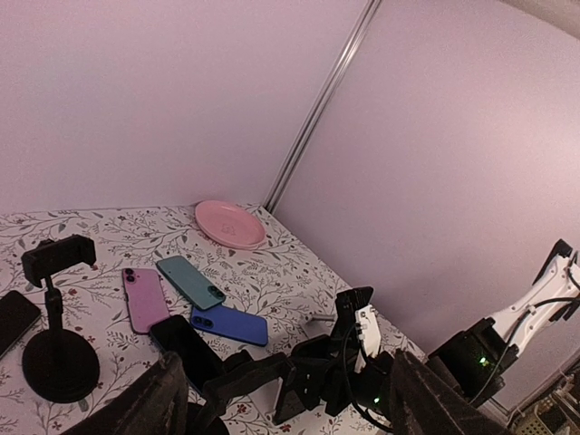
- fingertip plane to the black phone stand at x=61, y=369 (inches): 4.4
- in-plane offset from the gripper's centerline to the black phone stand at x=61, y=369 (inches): 11.4 left, then 8.6 down
